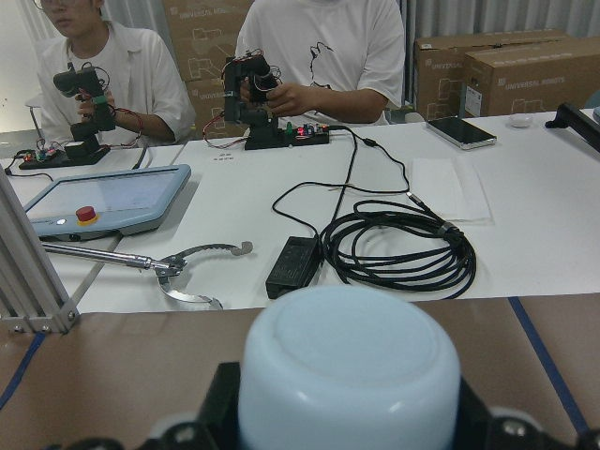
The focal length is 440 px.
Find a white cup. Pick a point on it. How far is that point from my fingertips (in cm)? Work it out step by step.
Where the fingertips would meet: pixel (334, 382), depth ≈ 16.0 cm
White cup: pixel (349, 369), depth ≈ 10.8 cm
Forward = object depth − fingertip depth = 10.8 − 16.0 = -5.2 cm
Right of the fingertips ≈ 0.0 cm
Down from the fingertips ≈ -2.2 cm
Distance = √(forward² + right² + down²) = √((-5.2)² + 0.0² + (-2.2)²) = 5.6 cm
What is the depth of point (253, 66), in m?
1.03
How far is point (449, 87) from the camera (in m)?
2.75
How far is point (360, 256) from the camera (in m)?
0.60
